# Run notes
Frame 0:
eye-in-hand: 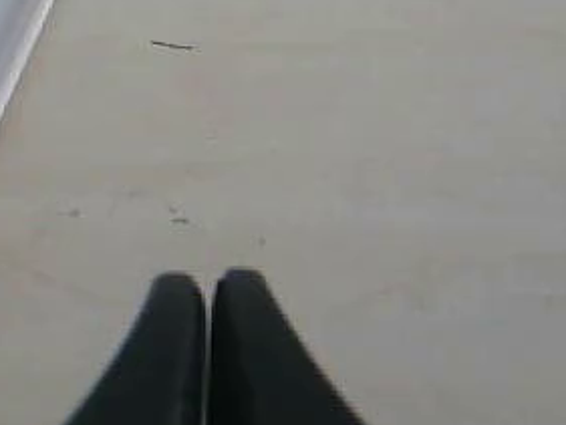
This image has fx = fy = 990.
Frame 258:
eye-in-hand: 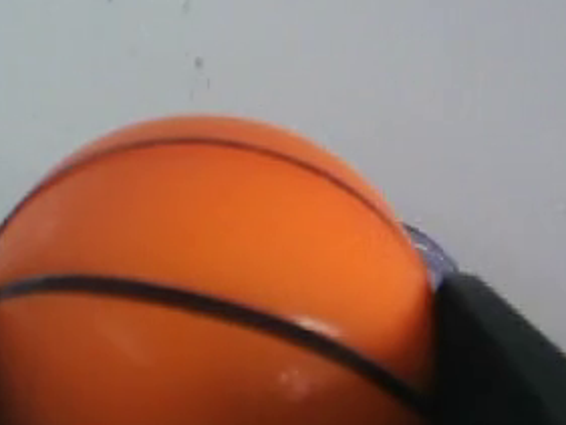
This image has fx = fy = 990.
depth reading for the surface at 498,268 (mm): 203
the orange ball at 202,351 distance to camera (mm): 97
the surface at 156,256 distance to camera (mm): 99
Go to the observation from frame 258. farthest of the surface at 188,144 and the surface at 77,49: surface at 77,49
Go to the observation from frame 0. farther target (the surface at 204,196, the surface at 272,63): surface at 272,63
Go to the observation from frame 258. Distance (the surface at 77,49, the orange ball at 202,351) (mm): 175
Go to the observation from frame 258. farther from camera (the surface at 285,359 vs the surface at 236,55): surface at 236,55
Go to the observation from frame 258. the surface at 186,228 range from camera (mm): 100
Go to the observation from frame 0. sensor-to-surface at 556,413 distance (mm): 318
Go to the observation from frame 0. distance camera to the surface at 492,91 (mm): 434
